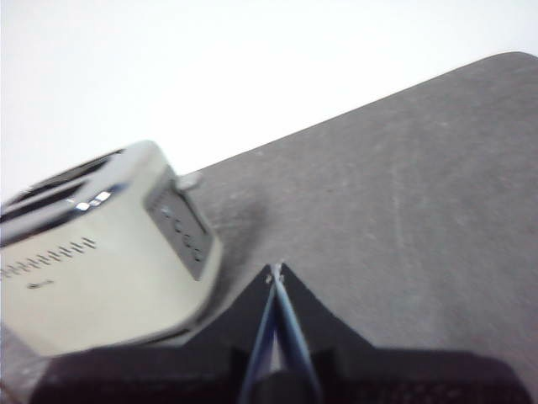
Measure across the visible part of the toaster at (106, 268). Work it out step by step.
Physical size ≈ 20.6 cm
Opposite edges: (67, 171), (135, 341)
Size in pixels = sqrt((135 - 67)^2 + (341 - 171)^2) = 183 px
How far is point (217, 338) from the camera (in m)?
0.082
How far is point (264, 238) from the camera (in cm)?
50.4
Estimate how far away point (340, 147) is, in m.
0.642
